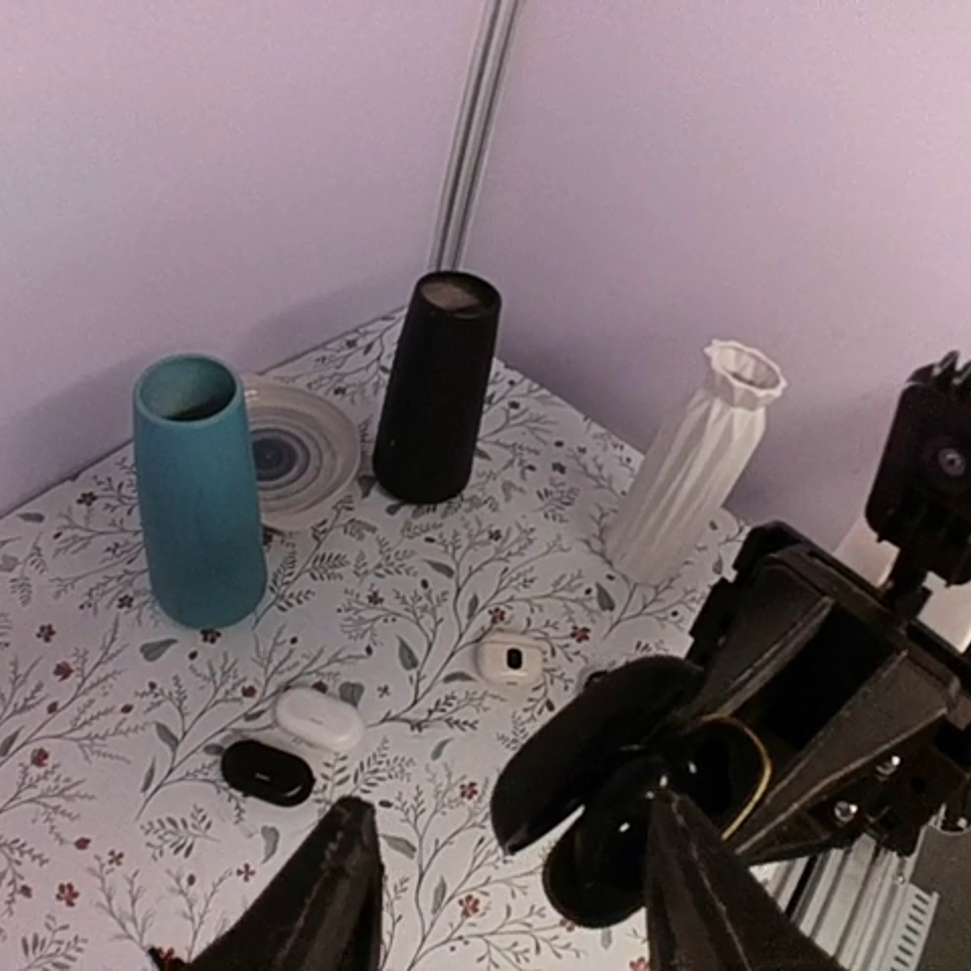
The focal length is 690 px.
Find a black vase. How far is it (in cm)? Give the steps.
Position in the image: (433, 403)
Edge pixels: (391, 378), (484, 397)
Apparent size = sqrt((484 - 391)^2 + (397 - 378)^2) = 95 px
Actual size: about 8.1 cm
Distance from the camera = focal length * actual size / apparent size = 690 * 8.1 / 95 = 58.8 cm
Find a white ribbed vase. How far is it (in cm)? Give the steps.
Position in the image: (700, 454)
Edge pixels: (654, 442), (731, 486)
Apparent size = sqrt((731 - 654)^2 + (486 - 442)^2) = 89 px
Actual size: about 7.6 cm
Distance from the camera = focal length * actual size / apparent size = 690 * 7.6 / 89 = 58.9 cm
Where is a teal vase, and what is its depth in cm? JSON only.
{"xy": [197, 480], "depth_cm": 39.6}
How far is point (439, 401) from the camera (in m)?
0.575
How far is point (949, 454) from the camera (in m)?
0.136
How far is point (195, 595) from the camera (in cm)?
47.3
